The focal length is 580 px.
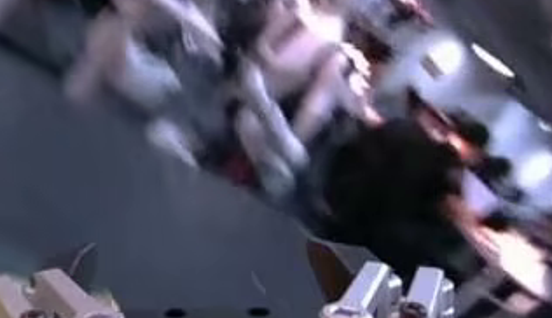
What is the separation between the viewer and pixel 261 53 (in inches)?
84.48

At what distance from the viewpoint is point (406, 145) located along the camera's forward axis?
3.27m

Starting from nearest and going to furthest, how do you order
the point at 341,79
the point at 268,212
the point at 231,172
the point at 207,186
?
the point at 207,186 < the point at 268,212 < the point at 341,79 < the point at 231,172

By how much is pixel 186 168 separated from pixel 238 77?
1.12m

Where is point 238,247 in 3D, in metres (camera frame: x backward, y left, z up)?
(-0.645, 0.044, -0.097)

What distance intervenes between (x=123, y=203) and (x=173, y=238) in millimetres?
62

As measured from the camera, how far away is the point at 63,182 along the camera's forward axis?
461 millimetres

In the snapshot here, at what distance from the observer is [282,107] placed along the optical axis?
218.9 centimetres

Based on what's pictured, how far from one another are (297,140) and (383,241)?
1492mm

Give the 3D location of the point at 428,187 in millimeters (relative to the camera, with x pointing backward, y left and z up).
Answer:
(-3252, -795, -146)

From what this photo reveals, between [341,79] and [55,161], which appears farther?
[341,79]

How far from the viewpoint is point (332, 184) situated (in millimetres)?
3572

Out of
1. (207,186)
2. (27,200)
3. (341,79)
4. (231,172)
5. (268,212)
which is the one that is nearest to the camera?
(27,200)

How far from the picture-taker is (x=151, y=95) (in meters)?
2.92

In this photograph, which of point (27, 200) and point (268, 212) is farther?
point (268, 212)

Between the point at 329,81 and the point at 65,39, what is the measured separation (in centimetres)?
166.4

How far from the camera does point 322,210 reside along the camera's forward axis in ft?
12.06

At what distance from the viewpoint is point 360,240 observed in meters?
3.43

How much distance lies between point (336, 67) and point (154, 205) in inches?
61.22

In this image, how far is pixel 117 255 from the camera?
0.45 m

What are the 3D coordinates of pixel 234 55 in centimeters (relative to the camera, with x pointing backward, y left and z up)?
(-177.1, 13.1, 32.3)

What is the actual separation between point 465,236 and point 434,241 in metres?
0.16

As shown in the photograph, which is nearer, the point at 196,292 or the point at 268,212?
the point at 196,292
